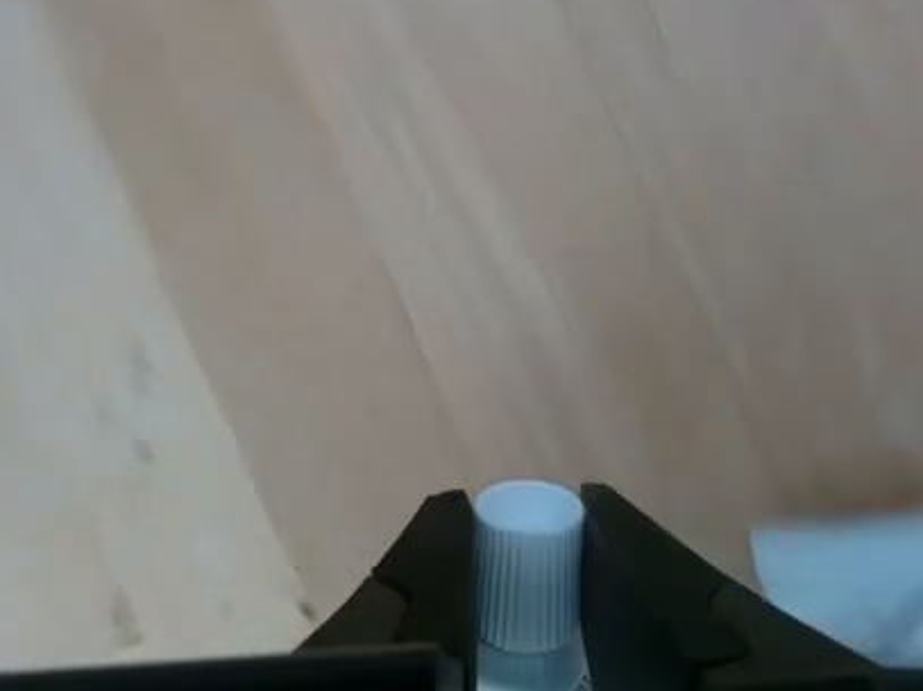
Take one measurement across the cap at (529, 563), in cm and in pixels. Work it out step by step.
True size ≈ 2.3 cm
Opposite edges: (529, 481), (529, 651)
Apparent size = 651 - 481 = 170 px
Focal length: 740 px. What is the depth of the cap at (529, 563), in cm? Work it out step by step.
Depth = focal length × true size / apparent size = 740 × 2.3 / 170 = 10.0 cm
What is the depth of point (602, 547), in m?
0.085
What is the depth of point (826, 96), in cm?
10.5
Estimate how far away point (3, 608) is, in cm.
18.1
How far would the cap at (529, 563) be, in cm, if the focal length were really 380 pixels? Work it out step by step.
Depth = focal length × true size / apparent size = 380 × 2.3 / 170 = 5.1 cm
